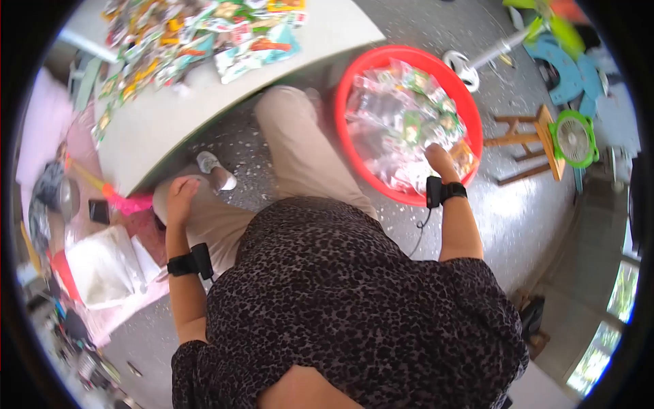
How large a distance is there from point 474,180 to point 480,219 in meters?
0.24

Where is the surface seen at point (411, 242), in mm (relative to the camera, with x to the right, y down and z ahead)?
(390, 177, 909)

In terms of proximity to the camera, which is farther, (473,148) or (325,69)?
(473,148)

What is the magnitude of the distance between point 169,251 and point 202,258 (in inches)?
2.79

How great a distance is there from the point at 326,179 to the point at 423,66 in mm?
712

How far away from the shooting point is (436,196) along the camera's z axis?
40.5cm

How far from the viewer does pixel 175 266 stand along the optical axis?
0.31 meters

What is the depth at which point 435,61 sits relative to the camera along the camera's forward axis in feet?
2.04

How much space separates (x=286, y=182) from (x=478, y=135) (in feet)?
2.68

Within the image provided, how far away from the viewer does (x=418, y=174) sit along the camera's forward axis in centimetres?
70.5

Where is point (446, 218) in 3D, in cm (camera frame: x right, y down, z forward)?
(25.1, 2.8, 38.9)

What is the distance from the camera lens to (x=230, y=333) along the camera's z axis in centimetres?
16.8

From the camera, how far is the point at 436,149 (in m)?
0.45

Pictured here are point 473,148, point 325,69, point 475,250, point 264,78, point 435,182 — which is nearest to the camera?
point 475,250

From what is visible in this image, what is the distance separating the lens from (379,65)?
0.67 m

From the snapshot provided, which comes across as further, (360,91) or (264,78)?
(360,91)

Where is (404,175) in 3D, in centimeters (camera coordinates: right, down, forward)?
(27.4, -10.5, 70.1)

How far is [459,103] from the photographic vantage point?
692 millimetres

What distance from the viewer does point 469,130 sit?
70.1 centimetres

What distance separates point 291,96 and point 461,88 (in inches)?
29.29

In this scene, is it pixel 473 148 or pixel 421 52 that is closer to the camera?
pixel 421 52

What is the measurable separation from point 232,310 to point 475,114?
39.68 inches

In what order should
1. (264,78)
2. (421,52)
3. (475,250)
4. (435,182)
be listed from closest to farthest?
(475,250) < (264,78) < (435,182) < (421,52)
